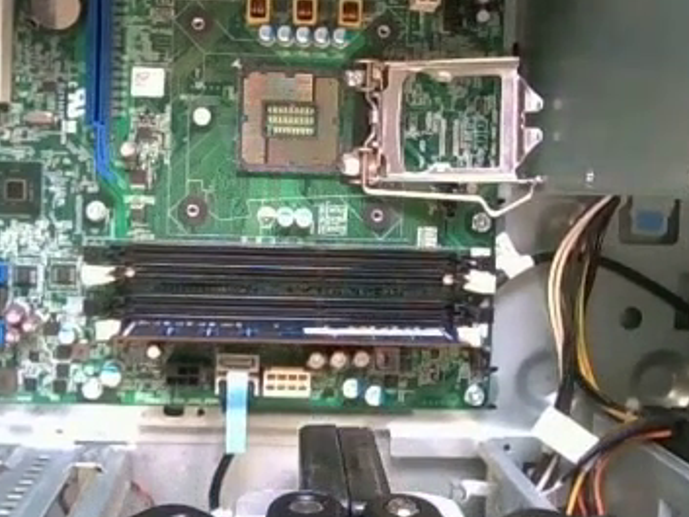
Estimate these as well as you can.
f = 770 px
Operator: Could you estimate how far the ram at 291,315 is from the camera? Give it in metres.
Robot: Maybe 0.312 metres.
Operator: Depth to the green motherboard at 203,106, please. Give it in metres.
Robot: 0.304 metres, roughly.
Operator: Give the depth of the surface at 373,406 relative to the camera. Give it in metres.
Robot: Its depth is about 0.324 metres.
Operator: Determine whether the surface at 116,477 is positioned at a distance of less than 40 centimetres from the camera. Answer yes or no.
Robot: yes
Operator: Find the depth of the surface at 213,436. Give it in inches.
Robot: 13.1 inches from the camera.
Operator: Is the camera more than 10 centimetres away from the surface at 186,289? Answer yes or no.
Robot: yes
